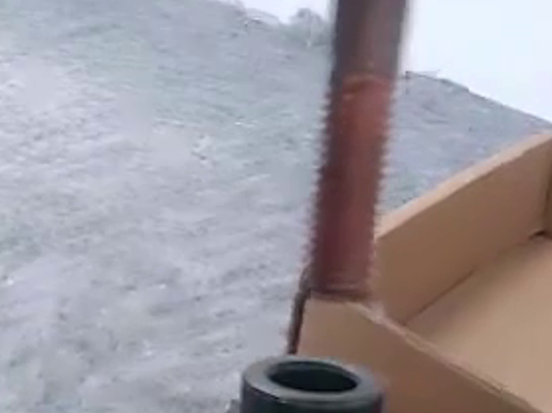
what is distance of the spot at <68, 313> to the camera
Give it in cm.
~27.4 cm

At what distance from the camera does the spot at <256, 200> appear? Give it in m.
~0.344 m

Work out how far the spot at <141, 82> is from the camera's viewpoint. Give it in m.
~0.442 m

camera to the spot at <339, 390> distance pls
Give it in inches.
~5.1 in

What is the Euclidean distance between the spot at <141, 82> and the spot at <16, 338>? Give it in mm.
~205 mm

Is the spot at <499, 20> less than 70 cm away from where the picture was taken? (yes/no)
Yes

